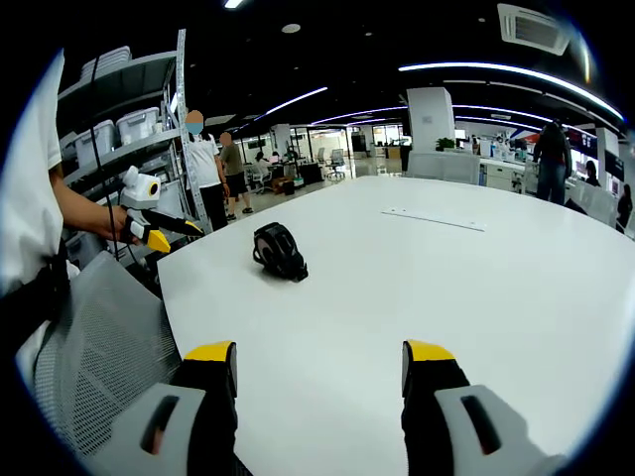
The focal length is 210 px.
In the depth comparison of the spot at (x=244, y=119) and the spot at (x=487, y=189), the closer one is the spot at (x=487, y=189).
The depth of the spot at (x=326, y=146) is 5.16 m.
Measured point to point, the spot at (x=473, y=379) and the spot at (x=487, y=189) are 0.92 m apart.
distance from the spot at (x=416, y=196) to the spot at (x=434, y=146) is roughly 4.69 m
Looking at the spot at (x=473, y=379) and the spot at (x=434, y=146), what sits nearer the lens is the spot at (x=473, y=379).
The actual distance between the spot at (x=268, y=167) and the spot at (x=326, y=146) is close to 1.64 m.
